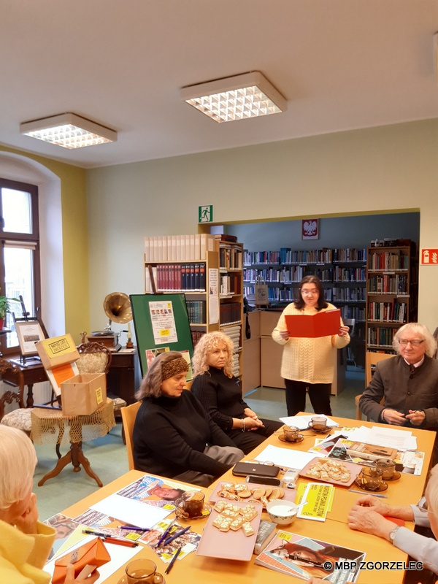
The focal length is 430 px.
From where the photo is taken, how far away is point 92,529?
151cm

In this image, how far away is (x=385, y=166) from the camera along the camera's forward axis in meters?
4.34

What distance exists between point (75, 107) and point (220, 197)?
1930 millimetres

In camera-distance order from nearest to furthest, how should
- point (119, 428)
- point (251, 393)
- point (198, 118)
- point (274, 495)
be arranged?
1. point (274, 495)
2. point (198, 118)
3. point (119, 428)
4. point (251, 393)

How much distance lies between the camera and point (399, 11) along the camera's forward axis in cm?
247

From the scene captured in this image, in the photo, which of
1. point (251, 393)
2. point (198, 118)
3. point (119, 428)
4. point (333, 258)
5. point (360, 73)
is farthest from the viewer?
point (333, 258)

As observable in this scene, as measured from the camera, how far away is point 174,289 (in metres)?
4.97

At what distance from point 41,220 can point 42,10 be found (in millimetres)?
3719

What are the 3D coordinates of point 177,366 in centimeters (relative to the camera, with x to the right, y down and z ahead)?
(-24, 42, 243)

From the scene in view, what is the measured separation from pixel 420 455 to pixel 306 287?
1.79 metres

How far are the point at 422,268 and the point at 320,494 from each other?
122 inches

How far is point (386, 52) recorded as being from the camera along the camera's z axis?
294 cm

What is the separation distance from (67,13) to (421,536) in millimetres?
3052

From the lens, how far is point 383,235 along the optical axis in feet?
26.9

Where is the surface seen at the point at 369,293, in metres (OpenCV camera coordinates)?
(2.30, 0.02, 6.62)

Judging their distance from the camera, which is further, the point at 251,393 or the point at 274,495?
the point at 251,393

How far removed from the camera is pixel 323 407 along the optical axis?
3.65 meters

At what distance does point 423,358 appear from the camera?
289 cm

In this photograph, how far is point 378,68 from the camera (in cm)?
317

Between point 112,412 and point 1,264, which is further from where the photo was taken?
point 1,264

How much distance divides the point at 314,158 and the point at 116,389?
3.65m

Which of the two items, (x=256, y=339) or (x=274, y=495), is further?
(x=256, y=339)

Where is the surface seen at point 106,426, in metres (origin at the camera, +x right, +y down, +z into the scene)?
(-0.96, 1.15, 3.69)
